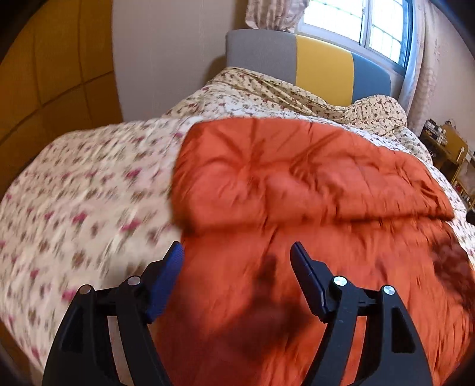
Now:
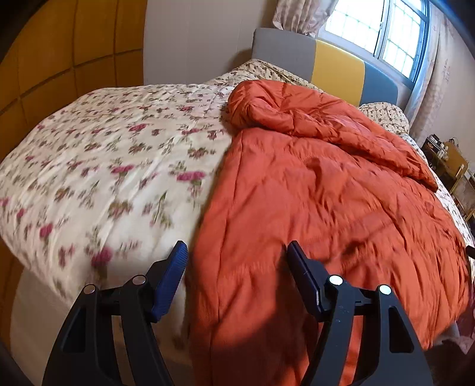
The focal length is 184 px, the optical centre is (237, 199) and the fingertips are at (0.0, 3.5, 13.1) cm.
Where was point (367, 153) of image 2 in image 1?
[377, 219]
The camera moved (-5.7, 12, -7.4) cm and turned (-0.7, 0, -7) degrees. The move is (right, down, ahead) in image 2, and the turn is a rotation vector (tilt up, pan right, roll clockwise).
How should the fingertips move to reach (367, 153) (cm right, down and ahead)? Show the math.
In image 1: (377, 219)
Lens distortion: too large to triangulate
Estimated depth ≈ 24.5 cm
Right of the camera ≈ 21.8 cm
Down from the camera ≈ -7.6 cm
Offset = (right, down, depth) − fingertips = (21.8, -7.6, 24.5) − (0.0, 3.5, 13.1) = (21.8, -11.1, 11.4) cm
Would closing now pinch that exact spot? no
